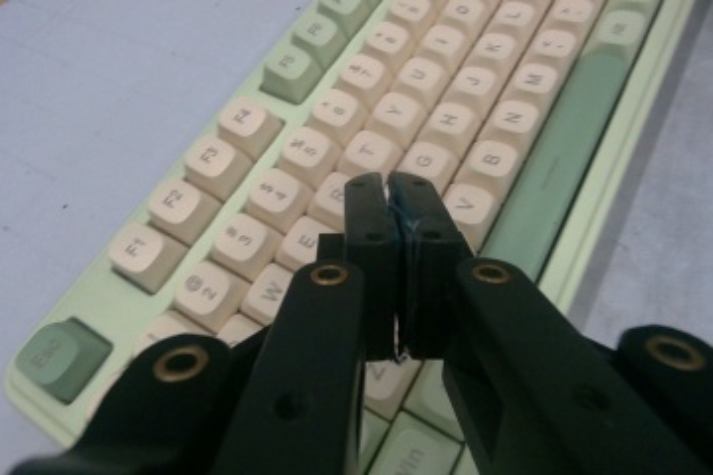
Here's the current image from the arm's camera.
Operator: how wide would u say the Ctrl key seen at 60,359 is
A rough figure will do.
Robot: 2 cm
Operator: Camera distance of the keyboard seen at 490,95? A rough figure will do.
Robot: 15 cm
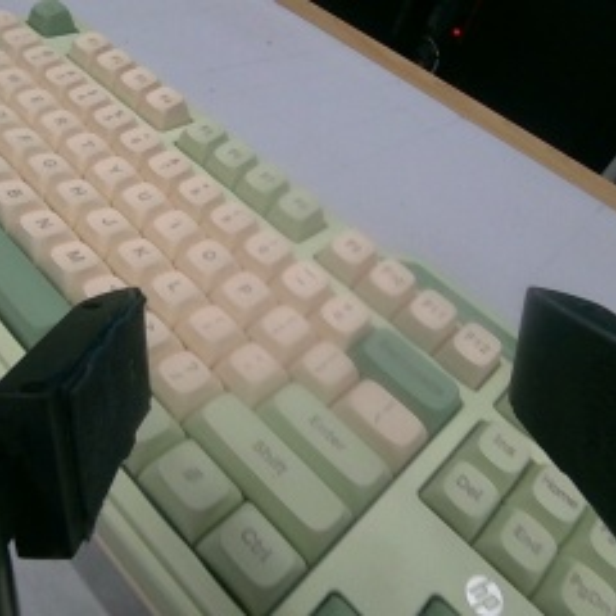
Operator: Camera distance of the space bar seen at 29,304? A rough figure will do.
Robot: 17 cm
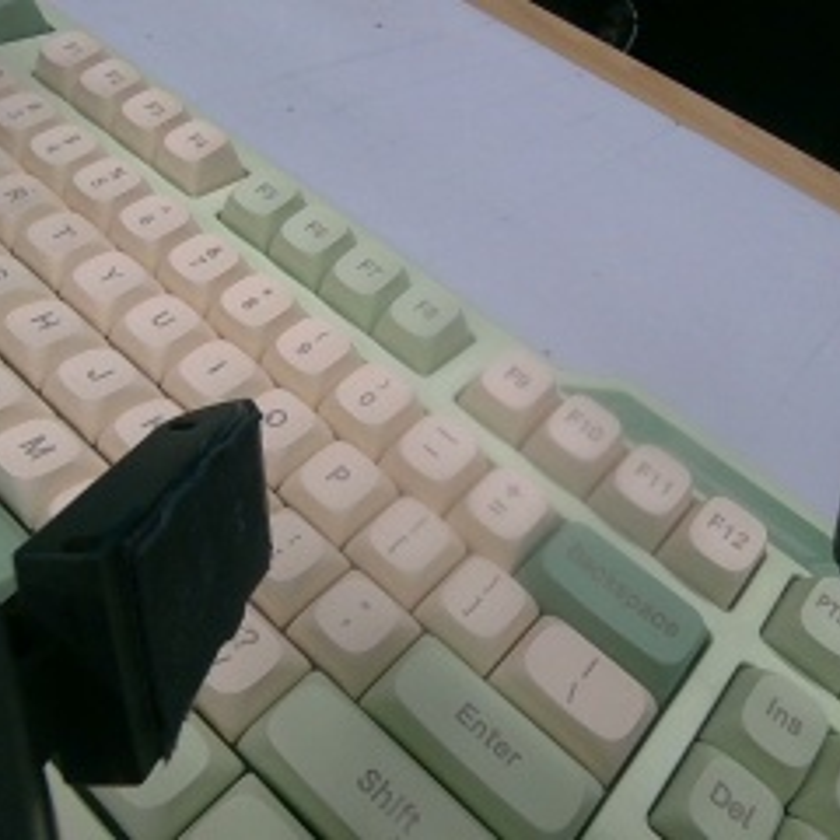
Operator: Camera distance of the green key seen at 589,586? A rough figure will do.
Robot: 15 cm
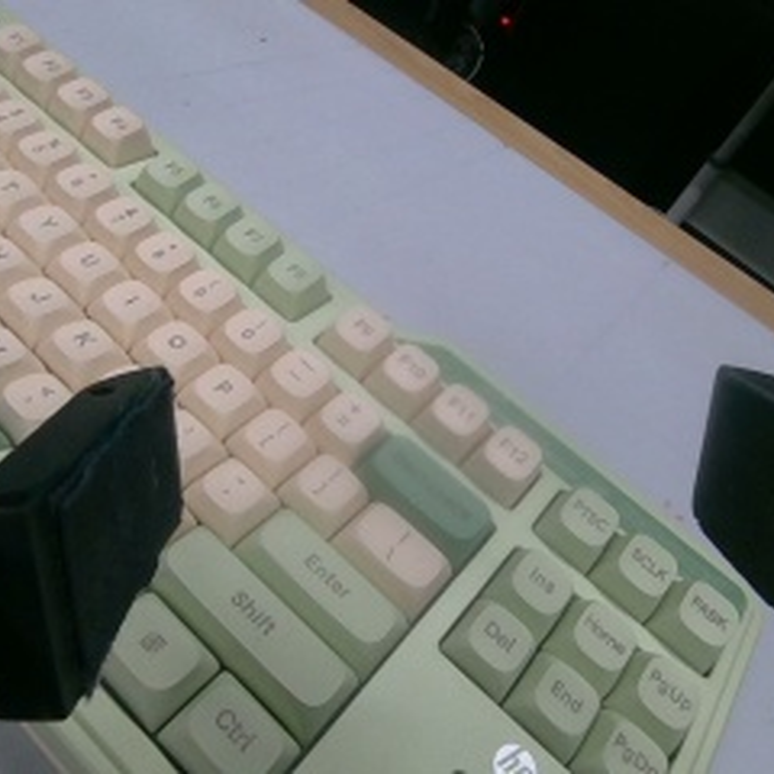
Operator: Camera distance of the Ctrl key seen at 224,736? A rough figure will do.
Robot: 13 cm
